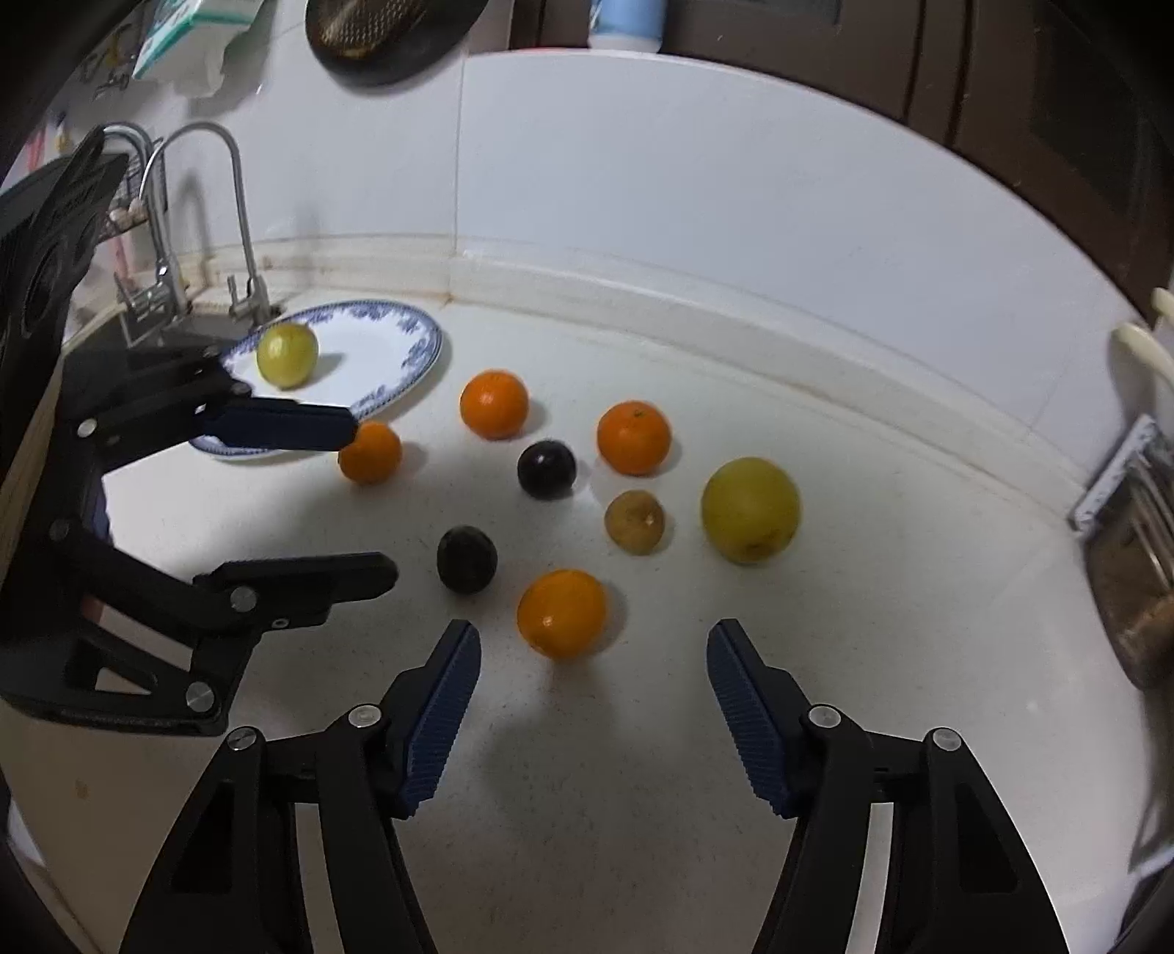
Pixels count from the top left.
Of the yellow-green fruit near <752, 508> or the small orange near <564, 604>, which would a right-moving sweep hit last?
The yellow-green fruit
A tight bounding box around the yellow-green fruit near <752, 508> must grow to also include the small orange near <564, 604>. Which side edge has to be pushed outward, the left or right one?
Left
